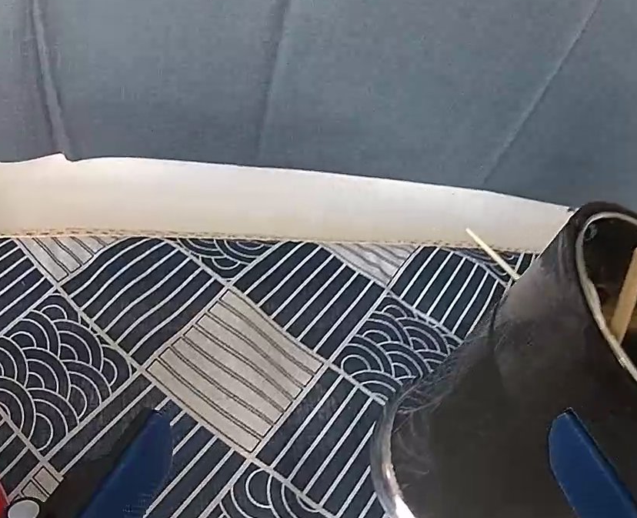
The spot at column 21, row 161 appears at a camera distance of 11.7 in.
From where the picture was taken, the spot at column 630, row 27 is about 10.6 in away.
The distance from the spot at column 241, row 329 to the spot at column 539, row 147 is 11.3 in.
The spot at column 97, row 299 appears at a camera distance of 9.9 in.
From the viewpoint of this photo, the spot at column 258, row 87 is 11.6 in away.
The range from the camera to the spot at column 241, row 329 is 10.4 in.
